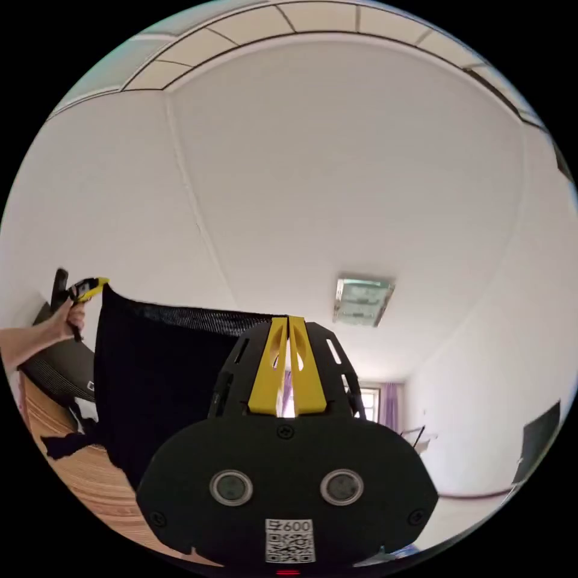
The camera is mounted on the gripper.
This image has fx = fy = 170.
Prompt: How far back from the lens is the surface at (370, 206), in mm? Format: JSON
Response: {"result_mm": 1508}

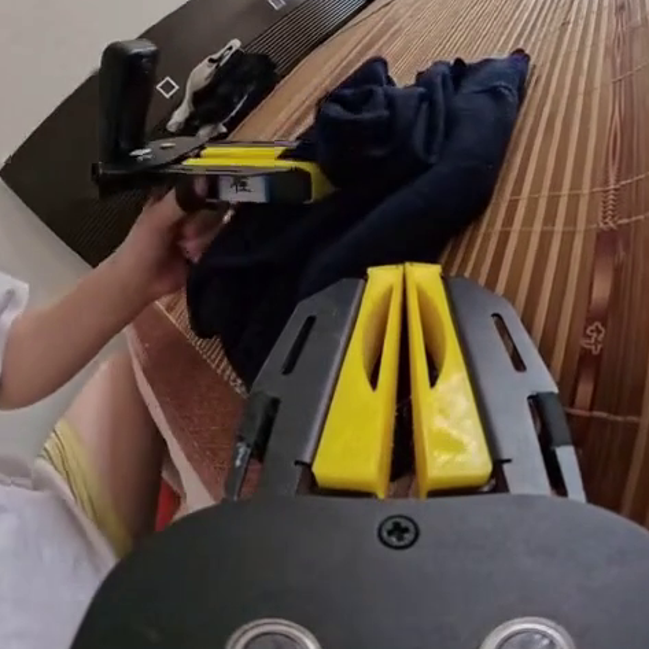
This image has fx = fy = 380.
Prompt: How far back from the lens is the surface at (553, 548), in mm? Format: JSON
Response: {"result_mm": 44}

